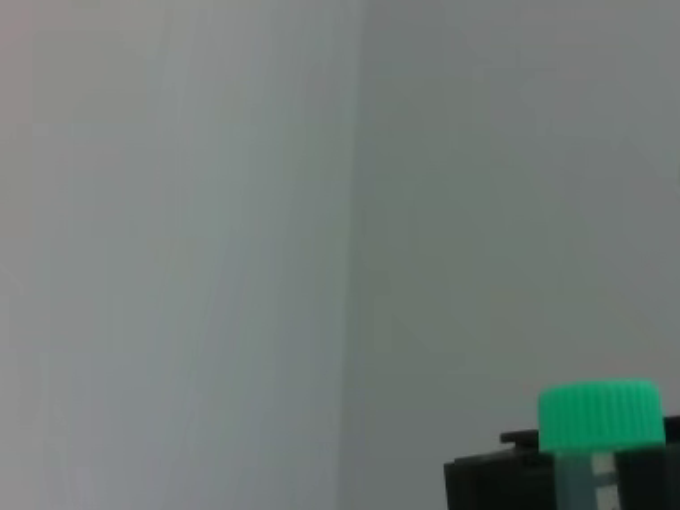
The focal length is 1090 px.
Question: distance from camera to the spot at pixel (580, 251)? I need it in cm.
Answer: 98.3

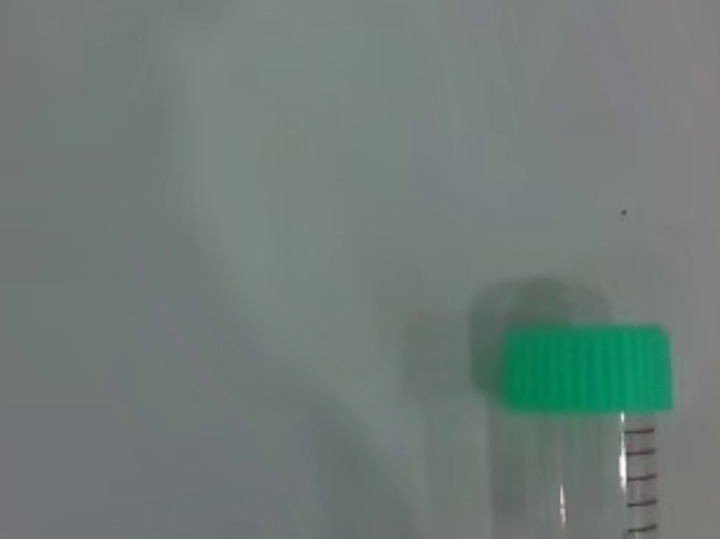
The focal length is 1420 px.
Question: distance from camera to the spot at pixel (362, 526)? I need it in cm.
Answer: 18.3

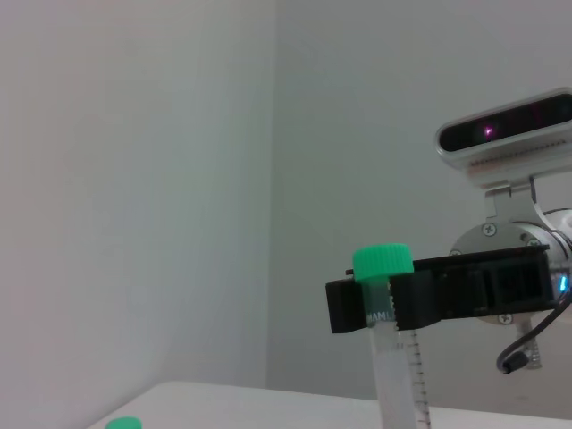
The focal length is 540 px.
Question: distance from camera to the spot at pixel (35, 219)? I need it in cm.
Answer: 56.3

